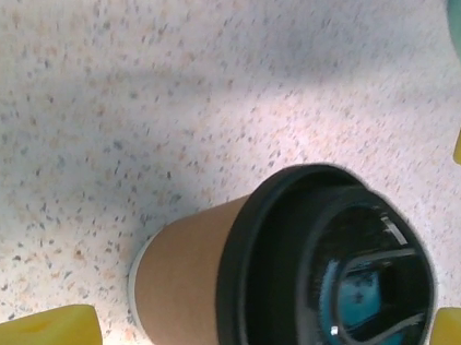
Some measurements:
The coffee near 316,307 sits 3 centimeters from the gripper's fingertips.
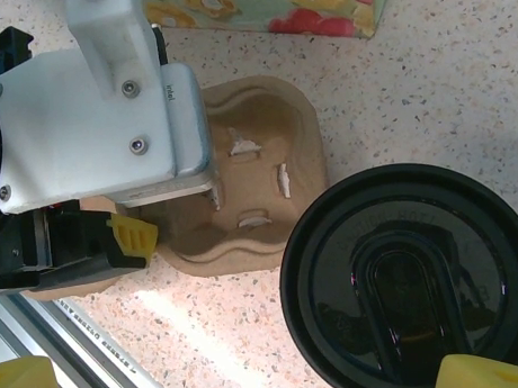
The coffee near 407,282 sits 8 centimeters from the gripper's fingertips.
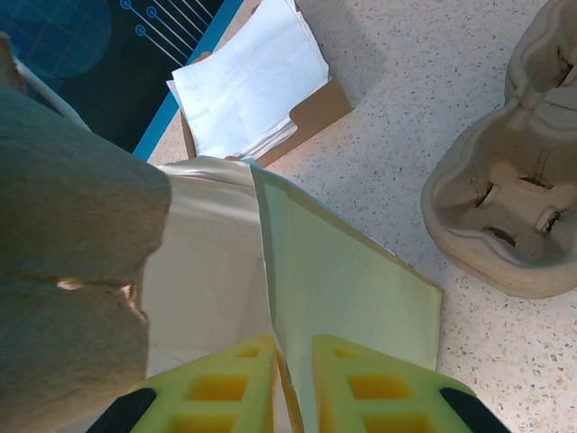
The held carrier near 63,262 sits 6 centimeters from the gripper's fingertips.
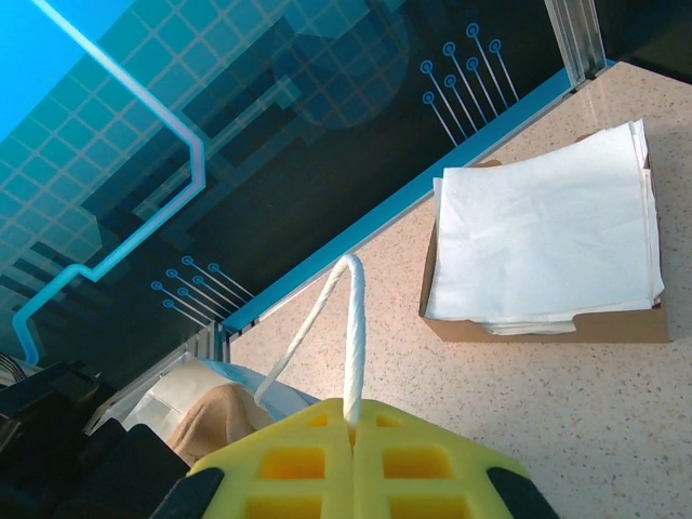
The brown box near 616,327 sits 33 centimeters from the gripper's fingertips.
